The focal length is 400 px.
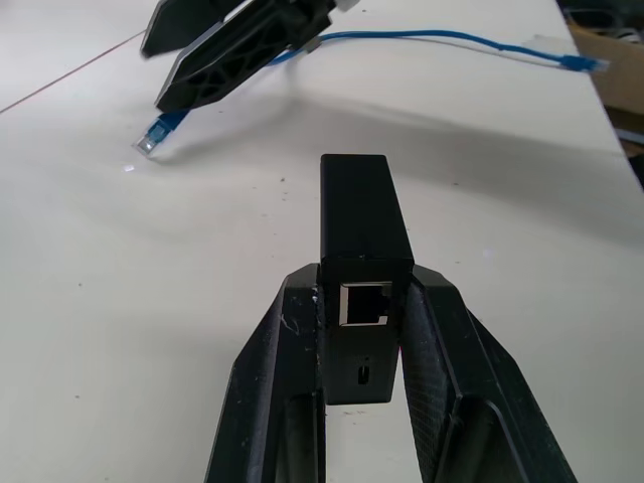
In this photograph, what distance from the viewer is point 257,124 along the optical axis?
23.7 cm

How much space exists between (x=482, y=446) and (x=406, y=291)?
0.033 meters

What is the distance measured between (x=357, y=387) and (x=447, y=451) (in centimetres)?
3.8

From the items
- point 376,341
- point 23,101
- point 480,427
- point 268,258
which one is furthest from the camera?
point 23,101

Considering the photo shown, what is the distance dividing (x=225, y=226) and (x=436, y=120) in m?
0.157

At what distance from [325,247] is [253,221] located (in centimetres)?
10.7

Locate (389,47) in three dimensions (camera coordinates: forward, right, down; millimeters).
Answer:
(321, 55, -161)

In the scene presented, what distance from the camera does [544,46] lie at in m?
0.344

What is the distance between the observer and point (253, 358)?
6.8cm

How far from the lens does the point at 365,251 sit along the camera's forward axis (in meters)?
0.083

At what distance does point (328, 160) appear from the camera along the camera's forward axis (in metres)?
0.114

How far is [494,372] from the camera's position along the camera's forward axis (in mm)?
64

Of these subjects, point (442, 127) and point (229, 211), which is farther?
point (442, 127)

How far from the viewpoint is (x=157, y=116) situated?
234 millimetres

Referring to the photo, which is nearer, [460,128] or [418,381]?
[418,381]

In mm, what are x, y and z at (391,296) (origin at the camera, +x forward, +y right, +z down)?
(86, 15, 11)

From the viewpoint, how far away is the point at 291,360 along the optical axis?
65 millimetres

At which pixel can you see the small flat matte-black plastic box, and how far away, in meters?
(359, 225), 0.090 meters
